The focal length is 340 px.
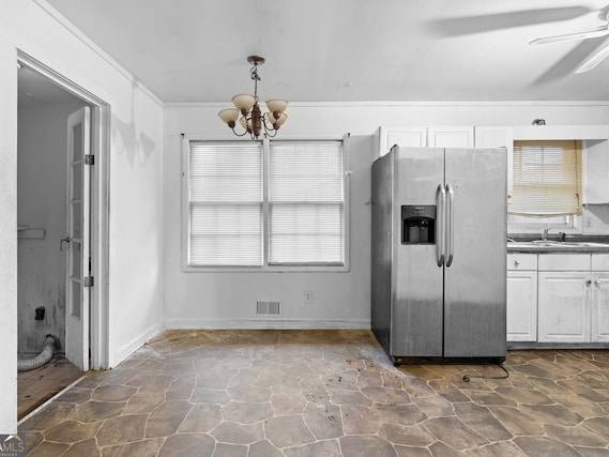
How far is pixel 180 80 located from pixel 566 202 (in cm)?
435

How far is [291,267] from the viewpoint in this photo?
3.91 meters

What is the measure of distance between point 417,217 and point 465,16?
4.89ft

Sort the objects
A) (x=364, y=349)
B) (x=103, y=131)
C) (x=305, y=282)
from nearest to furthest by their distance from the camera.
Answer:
(x=103, y=131), (x=364, y=349), (x=305, y=282)

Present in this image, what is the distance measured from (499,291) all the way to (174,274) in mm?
3348

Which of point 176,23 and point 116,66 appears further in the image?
point 116,66

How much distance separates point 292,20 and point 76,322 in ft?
9.74

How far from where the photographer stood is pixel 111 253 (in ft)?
9.39

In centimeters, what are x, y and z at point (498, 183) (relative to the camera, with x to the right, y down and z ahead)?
(167, -39, 292)

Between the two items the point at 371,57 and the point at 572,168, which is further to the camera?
the point at 572,168

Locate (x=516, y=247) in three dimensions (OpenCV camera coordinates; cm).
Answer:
(201, 18, 323)

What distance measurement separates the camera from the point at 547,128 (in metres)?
3.58

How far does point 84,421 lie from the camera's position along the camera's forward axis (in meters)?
2.12

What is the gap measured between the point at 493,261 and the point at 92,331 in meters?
3.47

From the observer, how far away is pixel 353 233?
12.8 feet

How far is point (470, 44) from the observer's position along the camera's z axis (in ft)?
8.57

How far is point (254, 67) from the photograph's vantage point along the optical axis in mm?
2961

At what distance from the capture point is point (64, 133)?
3490 millimetres

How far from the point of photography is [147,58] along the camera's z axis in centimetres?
282

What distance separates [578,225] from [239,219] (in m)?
3.86

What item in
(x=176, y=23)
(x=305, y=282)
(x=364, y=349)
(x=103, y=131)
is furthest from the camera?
(x=305, y=282)

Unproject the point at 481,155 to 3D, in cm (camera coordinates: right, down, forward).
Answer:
(152, -63, 292)

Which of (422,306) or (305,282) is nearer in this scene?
(422,306)
